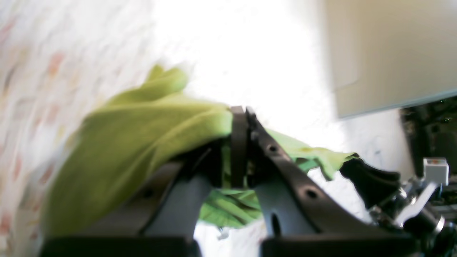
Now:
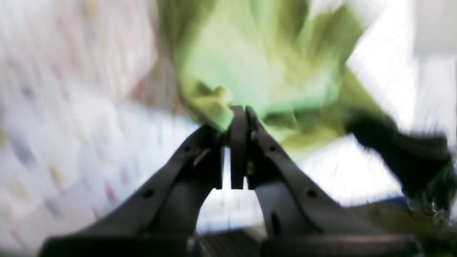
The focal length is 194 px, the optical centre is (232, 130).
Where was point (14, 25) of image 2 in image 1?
out of view
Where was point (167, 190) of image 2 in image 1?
on the gripper
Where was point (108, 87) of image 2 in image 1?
out of view
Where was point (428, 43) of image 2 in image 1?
[344, 105]
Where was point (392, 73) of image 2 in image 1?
[320, 145]
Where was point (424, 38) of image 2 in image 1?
[340, 101]
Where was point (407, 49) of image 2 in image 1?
[329, 115]
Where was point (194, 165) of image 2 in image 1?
on the gripper
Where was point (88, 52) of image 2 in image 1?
out of view
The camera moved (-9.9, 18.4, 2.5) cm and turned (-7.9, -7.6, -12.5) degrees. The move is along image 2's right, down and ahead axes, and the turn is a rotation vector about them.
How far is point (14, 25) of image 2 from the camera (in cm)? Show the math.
Same point in image 1: out of view, so can't triangulate
Estimated depth: about 14.5 cm
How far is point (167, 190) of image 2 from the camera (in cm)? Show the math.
Same point in image 1: it moves with the camera, so can't triangulate
Estimated depth: about 6.4 cm
